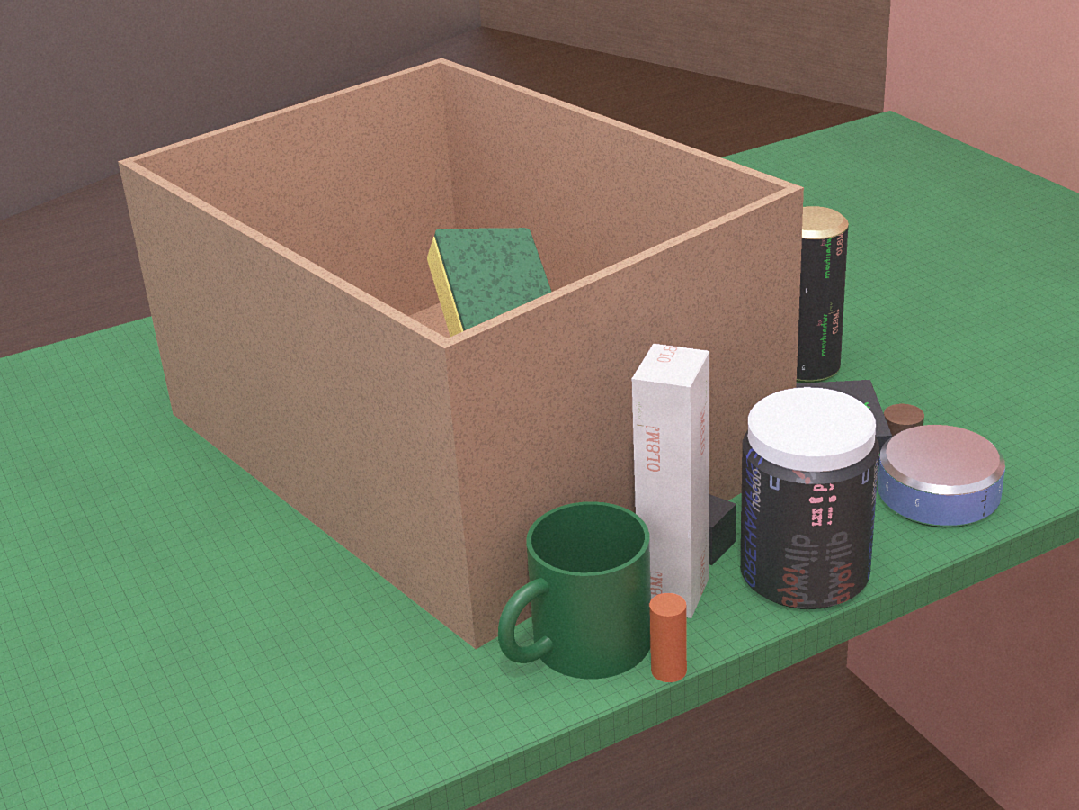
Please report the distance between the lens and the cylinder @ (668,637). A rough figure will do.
0.90 m
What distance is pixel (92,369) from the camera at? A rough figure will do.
1.29 m
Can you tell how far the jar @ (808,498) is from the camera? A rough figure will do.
0.92 m
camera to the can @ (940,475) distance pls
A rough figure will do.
1.03 m
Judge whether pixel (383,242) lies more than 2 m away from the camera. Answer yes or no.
no
